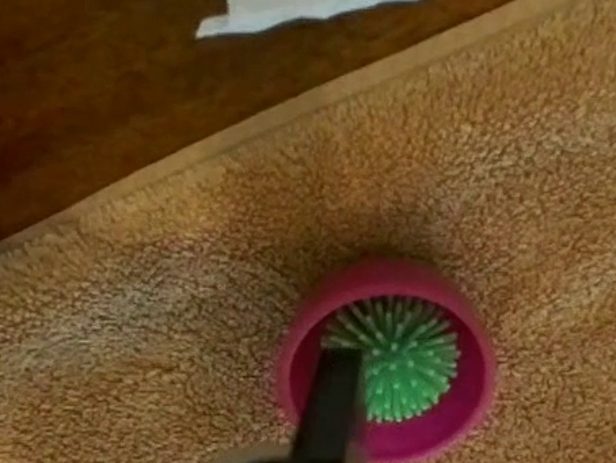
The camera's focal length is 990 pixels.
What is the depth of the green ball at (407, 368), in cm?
27.5
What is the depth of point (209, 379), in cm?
30.3
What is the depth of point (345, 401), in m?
0.137
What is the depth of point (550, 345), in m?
0.309
